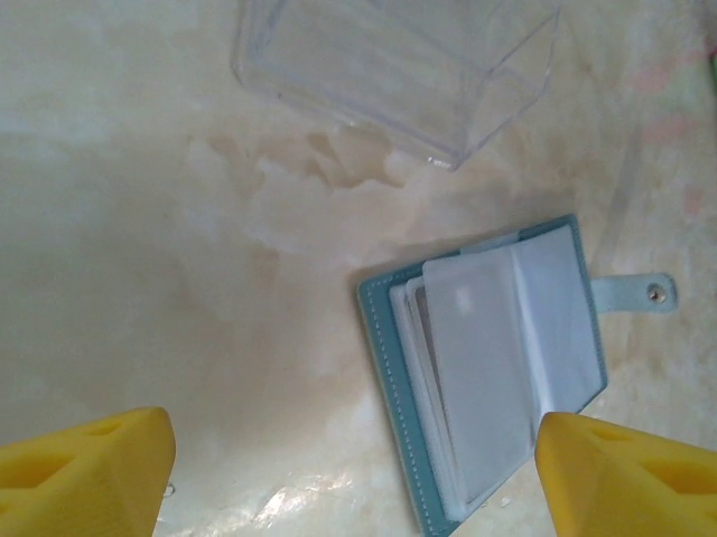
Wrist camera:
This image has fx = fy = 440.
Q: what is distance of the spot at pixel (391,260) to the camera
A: roughly 17.5 centimeters
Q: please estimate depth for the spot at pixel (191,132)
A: roughly 13.3 centimeters
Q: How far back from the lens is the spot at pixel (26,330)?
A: roughly 10.5 centimeters
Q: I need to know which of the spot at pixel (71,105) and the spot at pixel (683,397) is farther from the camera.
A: the spot at pixel (683,397)
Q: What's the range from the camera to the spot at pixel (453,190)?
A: roughly 20.1 centimeters
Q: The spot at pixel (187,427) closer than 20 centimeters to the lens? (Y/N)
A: Y
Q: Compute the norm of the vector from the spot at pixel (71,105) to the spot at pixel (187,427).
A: roughly 9.3 centimeters
